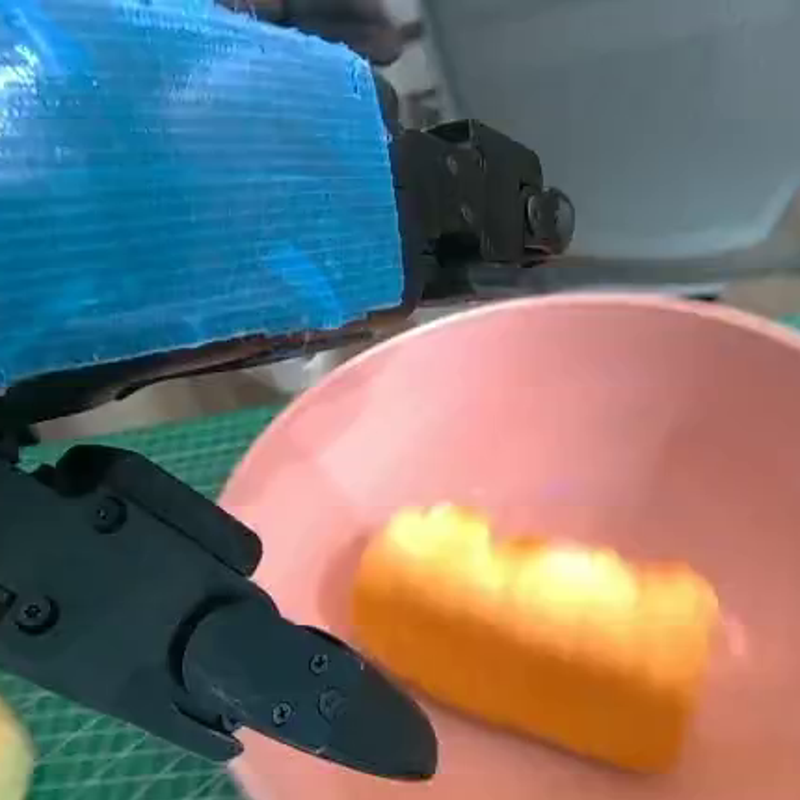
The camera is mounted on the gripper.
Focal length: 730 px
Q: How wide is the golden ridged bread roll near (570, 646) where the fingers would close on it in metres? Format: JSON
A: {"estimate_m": 0.058}
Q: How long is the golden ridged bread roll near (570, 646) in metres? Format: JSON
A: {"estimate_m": 0.109}
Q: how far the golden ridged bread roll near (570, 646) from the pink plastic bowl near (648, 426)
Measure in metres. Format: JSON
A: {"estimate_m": 0.089}
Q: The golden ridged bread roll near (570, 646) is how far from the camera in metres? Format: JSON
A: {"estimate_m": 0.213}
